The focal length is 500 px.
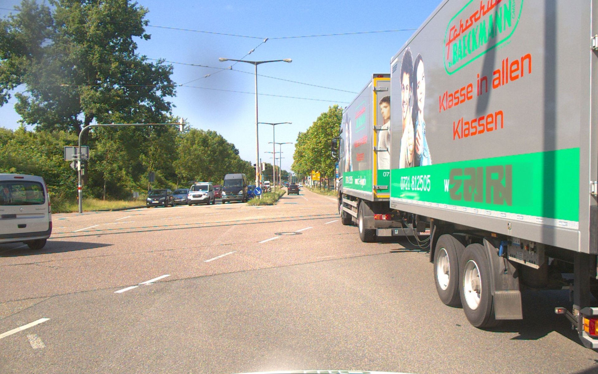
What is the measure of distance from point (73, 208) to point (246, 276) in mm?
30533

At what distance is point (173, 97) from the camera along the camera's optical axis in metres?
51.4

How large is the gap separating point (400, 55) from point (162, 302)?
5322 mm

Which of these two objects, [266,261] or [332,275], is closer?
[332,275]

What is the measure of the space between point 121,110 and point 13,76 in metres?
9.32

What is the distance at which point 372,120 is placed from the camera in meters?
10.6

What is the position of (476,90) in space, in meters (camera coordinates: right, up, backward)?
(1.78, 0.92, -5.18)

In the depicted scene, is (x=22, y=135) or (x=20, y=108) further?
(x=22, y=135)

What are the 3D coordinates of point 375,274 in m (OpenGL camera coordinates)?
(1.21, -1.45, -8.48)

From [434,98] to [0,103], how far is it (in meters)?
48.2

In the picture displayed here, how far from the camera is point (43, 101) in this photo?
4969 centimetres

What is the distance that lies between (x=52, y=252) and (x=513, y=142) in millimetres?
11389

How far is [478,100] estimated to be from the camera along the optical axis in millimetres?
5034

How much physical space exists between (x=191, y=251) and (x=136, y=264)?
1838 mm

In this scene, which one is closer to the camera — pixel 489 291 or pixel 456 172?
pixel 489 291

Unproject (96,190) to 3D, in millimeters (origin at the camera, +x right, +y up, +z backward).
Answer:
(-21076, -613, -50977)

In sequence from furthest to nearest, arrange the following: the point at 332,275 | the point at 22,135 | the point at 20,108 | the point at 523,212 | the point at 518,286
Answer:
the point at 22,135 → the point at 20,108 → the point at 332,275 → the point at 518,286 → the point at 523,212

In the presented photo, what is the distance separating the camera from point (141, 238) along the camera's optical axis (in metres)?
14.7

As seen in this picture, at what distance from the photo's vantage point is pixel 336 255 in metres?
10.7

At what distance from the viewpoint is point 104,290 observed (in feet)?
25.2

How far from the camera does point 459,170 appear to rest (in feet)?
18.9

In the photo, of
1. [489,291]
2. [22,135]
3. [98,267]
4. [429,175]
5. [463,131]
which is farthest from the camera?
[22,135]

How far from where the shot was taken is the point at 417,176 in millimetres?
7594
